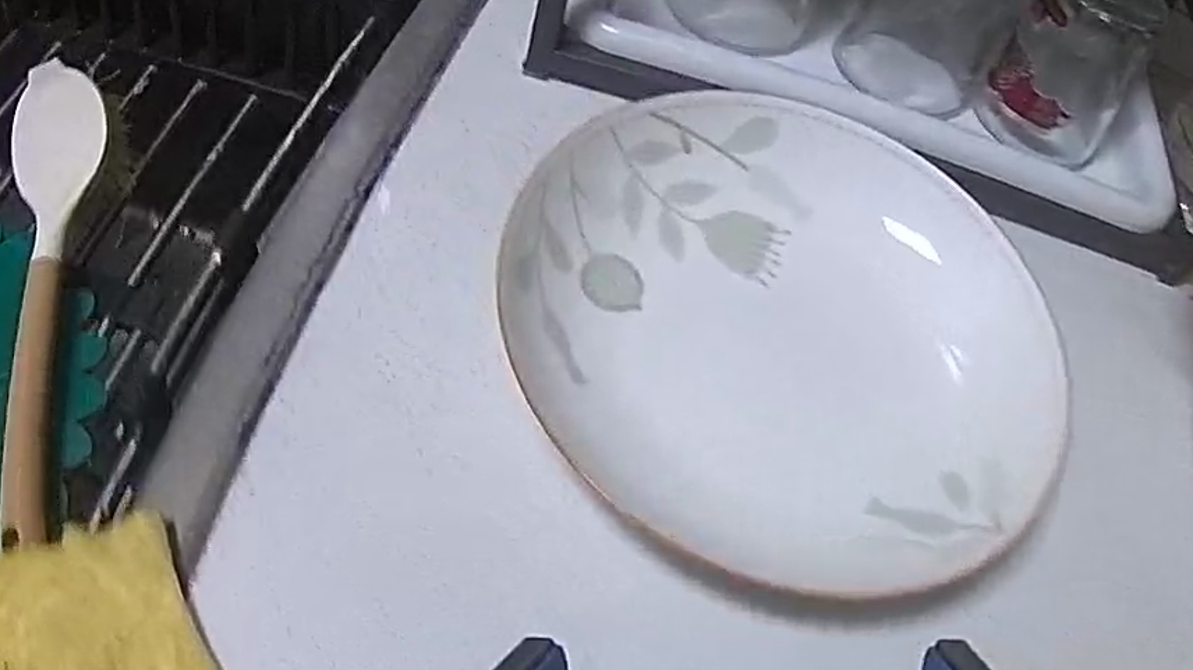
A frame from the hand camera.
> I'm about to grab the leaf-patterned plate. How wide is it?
The leaf-patterned plate measures 185 mm across.
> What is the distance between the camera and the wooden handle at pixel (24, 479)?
The wooden handle at pixel (24, 479) appears at a camera distance of 298 mm.
